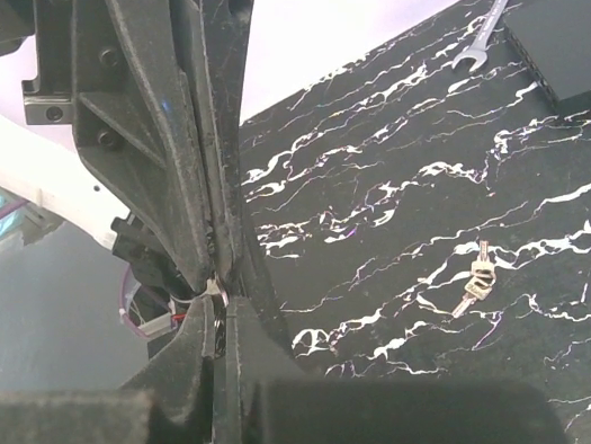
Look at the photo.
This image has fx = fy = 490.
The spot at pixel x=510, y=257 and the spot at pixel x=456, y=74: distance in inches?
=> The direct distance between the spot at pixel x=510, y=257 and the spot at pixel x=456, y=74 works out to 10.2 in.
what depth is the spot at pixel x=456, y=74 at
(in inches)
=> The picture puts the spot at pixel x=456, y=74 at a depth of 24.1 in.
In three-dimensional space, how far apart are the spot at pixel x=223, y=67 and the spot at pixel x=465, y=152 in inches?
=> The distance separating the spot at pixel x=223, y=67 and the spot at pixel x=465, y=152 is roughly 17.4 in.
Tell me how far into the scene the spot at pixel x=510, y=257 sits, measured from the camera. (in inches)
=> The estimated depth of the spot at pixel x=510, y=257 from the camera is 17.7 in.
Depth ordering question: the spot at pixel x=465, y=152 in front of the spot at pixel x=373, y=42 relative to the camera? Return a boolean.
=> True
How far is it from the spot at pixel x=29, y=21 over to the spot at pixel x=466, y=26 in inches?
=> The segment joining the spot at pixel x=29, y=21 and the spot at pixel x=466, y=26 has a length of 22.4 in.
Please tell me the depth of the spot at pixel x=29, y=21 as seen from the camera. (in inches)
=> In this image, the depth of the spot at pixel x=29, y=21 is roughly 9.0 in.
